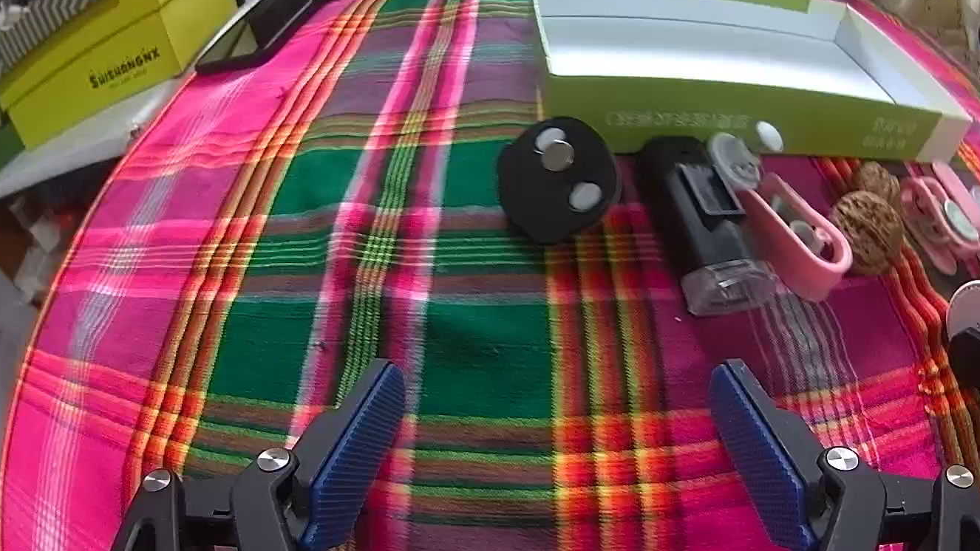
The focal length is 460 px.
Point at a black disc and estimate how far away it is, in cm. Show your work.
Pixel: (558, 190)
Edges: (502, 209), (609, 148)
Span in pixels = sqrt((609 - 502)^2 + (209 - 148)^2) = 123 px
True span ≈ 3.9 cm
Depth = focal length * true span / span in pixels = 460 * 3.9 / 123 = 14.6 cm
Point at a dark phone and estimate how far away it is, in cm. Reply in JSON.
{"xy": [277, 20], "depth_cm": 26.5}
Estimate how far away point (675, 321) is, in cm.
13.2
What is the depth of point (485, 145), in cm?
18.2
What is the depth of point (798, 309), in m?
0.14
